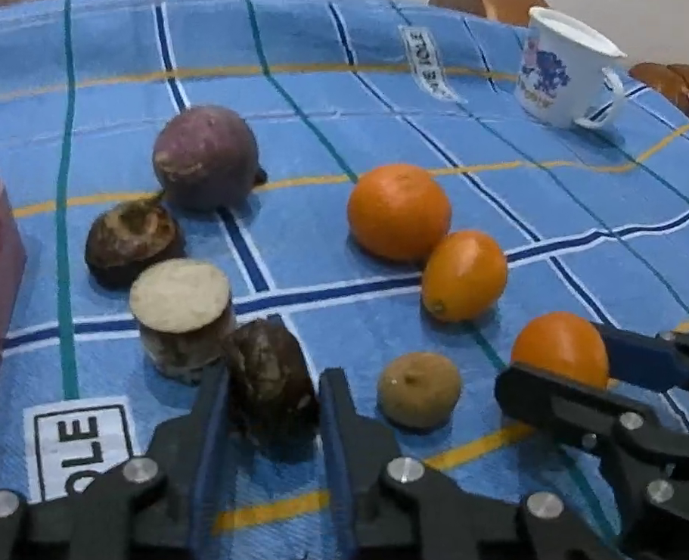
### Next: the spot at pixel x=231, y=58 or the spot at pixel x=177, y=350, which is closer to the camera?
the spot at pixel x=177, y=350

### Depth order question: does the spot at pixel x=261, y=480 come after the spot at pixel x=470, y=207 going away from the camera? Return a boolean.
false

### The spot at pixel x=14, y=39 or the spot at pixel x=47, y=272, farther from camera?
the spot at pixel x=14, y=39

### Please tell me the depth of the spot at pixel x=411, y=544 as seen from the camera.
0.067 m

### From the spot at pixel x=177, y=350, how far is the spot at pixel x=47, y=272?
0.082 m

### Q: distance between the spot at pixel x=261, y=480 and the spot at pixel x=14, y=39?
0.371 m

